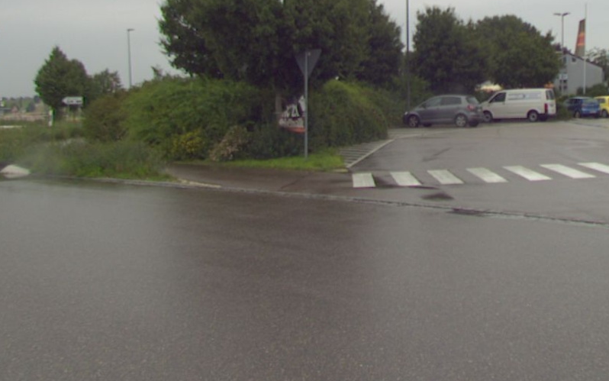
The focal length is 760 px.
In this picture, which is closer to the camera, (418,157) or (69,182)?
(69,182)

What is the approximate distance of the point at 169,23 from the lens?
2501 cm

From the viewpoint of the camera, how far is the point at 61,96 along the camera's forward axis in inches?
2830

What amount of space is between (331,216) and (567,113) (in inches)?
1609

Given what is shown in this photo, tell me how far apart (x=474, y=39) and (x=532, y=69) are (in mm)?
5257

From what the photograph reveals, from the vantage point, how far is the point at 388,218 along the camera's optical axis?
10.3 m

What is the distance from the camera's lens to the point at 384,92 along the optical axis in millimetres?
44547

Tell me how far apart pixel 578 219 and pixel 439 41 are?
118 feet

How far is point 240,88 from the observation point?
23.5 meters

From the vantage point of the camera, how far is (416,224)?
961cm

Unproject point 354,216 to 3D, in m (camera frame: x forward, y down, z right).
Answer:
(10.52, 0.34, 0.71)

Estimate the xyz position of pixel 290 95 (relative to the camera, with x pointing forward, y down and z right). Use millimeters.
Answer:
(23026, -2816, -397)

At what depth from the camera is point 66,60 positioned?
7305 centimetres

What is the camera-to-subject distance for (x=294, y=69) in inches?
761

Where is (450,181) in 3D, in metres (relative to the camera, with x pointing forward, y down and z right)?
(14.14, -0.17, 2.76)

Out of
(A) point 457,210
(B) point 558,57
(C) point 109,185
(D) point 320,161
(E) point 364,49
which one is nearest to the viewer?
(A) point 457,210

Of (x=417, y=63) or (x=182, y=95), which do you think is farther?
(x=417, y=63)

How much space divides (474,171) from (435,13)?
31.4 meters

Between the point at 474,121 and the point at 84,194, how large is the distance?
74.0 feet

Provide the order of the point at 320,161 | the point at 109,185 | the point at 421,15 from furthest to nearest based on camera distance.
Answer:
the point at 421,15 → the point at 320,161 → the point at 109,185

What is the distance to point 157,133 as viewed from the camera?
2314 centimetres

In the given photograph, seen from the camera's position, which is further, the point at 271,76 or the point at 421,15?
the point at 421,15

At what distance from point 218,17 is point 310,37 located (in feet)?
8.18
